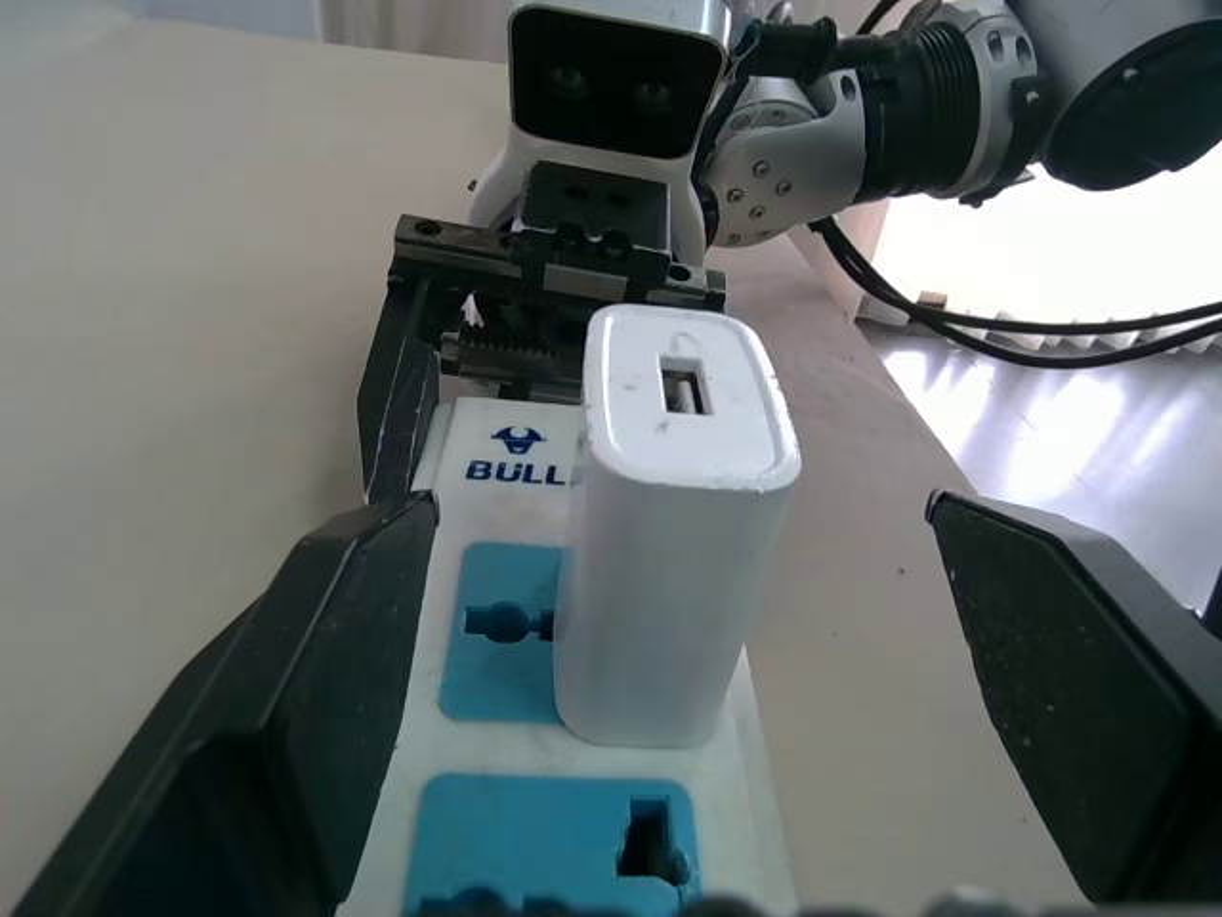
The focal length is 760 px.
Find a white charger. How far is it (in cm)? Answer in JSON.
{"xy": [669, 518], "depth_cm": 8.5}
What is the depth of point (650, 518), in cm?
8.5
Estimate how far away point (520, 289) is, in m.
0.185
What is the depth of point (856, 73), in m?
0.253
